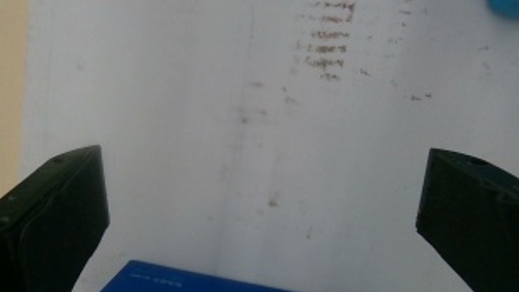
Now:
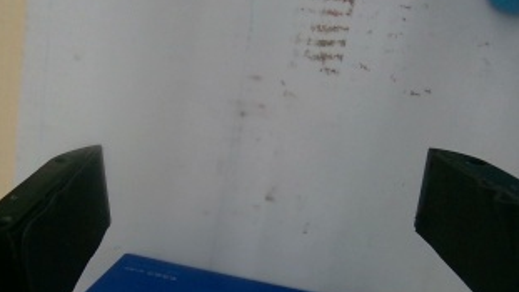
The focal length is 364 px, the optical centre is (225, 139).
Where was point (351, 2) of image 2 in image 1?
[350, 8]
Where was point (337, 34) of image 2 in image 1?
[338, 40]
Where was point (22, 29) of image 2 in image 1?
[24, 39]
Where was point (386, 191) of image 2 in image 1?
[388, 195]
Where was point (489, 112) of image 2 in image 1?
[490, 115]
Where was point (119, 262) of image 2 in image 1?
[124, 269]
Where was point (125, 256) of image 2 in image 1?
[131, 262]
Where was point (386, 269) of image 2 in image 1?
[389, 272]
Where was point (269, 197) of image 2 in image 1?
[272, 202]
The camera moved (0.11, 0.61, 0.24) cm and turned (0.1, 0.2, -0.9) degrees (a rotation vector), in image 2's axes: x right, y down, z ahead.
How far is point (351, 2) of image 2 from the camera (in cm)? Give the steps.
Match in image 1: (350, 8)
Lens distortion: small
With the camera's turn undone = (350, 8) rotated by (-0.1, -0.2, 0.9) degrees = (351, 11)
Shift in y = 11 - 2 = 9 px, too small to triangulate
Depth by eye ≈ 28.1 cm
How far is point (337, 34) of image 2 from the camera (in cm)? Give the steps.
Match in image 1: (338, 40)
Lens distortion: small
With the camera's turn undone = (338, 40) rotated by (-0.1, -0.2, 0.9) degrees = (338, 43)
Shift in y = 43 - 34 = 9 px, too small to triangulate
Depth by eye ≈ 28.6 cm
